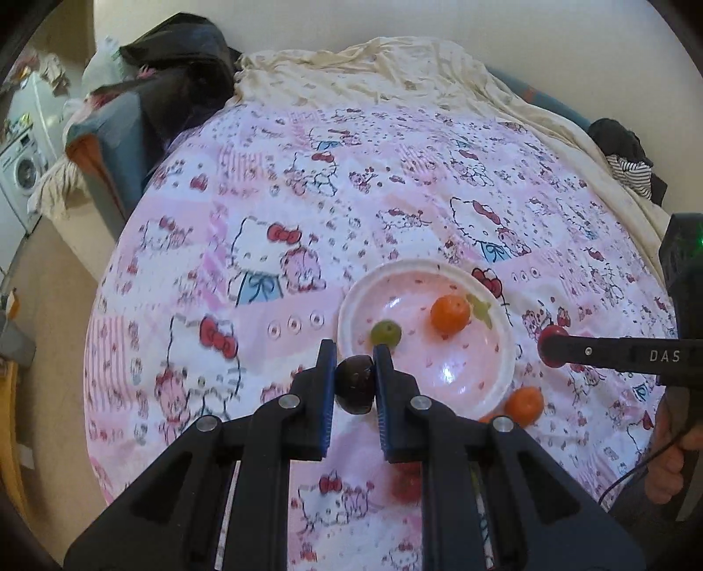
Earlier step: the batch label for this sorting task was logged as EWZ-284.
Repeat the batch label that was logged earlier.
EWZ-284

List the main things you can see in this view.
Plate, small round fruit-like items, patterned sheet, grippers, washing machine

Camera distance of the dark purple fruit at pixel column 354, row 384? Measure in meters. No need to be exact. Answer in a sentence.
In this image, the depth of the dark purple fruit at pixel column 354, row 384 is roughly 0.10 m.

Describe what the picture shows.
A gripper holds a dark round item above a cartoon-cat sheet, where a plate holds a green and an orange item, while a second gripper at the right holds a red one.

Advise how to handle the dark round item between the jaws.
Grip it gently to avoid crushing it

